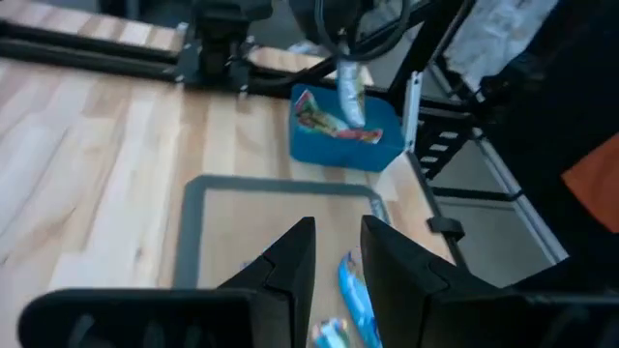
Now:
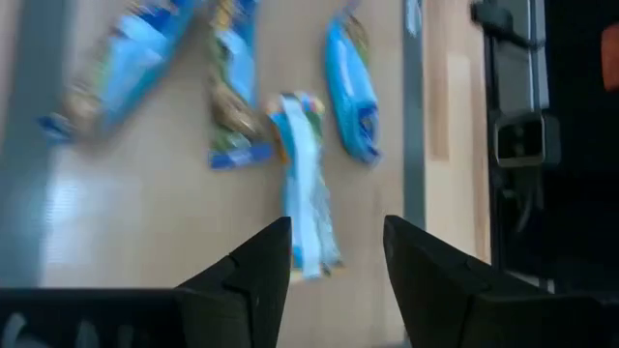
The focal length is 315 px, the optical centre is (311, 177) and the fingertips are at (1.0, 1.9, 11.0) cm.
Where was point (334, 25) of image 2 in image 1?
[341, 266]
